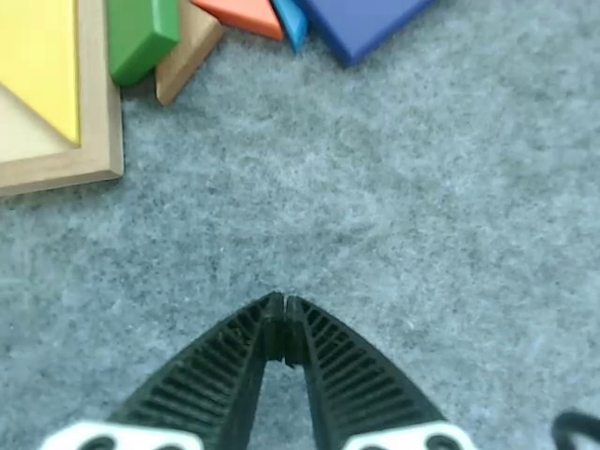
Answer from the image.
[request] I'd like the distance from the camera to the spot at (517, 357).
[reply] I'd estimate 130 millimetres.
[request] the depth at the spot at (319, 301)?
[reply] Its depth is about 139 millimetres.
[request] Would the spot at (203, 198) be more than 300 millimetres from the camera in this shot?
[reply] Nope
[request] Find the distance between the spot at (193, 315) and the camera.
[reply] 142 millimetres, roughly.
